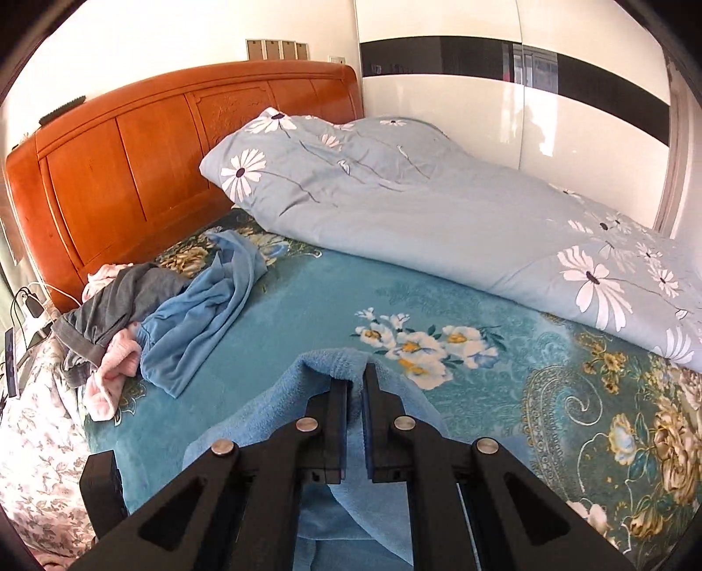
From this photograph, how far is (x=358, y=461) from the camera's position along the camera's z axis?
11.8cm

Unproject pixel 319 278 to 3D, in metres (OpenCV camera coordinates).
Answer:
(-0.063, -0.049, 0.552)

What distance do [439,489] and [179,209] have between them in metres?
0.992

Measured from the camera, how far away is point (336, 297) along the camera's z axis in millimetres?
504

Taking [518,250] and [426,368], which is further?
[518,250]

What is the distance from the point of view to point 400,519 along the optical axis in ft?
0.367

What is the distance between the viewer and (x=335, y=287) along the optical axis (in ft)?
1.731

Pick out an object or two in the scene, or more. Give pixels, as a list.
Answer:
- headboard (132, 145)
- picture frames (277, 49)

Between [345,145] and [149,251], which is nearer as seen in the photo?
[149,251]

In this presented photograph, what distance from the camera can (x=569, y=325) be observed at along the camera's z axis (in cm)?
37.9

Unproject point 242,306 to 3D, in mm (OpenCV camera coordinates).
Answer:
(-202, 7, 481)

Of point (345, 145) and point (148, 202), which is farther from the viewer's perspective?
point (345, 145)

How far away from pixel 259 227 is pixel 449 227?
0.546 meters

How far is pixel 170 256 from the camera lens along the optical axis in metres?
0.711

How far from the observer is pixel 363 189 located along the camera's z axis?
2.479 ft

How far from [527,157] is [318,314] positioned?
5.124 ft

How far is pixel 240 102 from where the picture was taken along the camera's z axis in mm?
760

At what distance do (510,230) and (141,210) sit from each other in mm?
1049
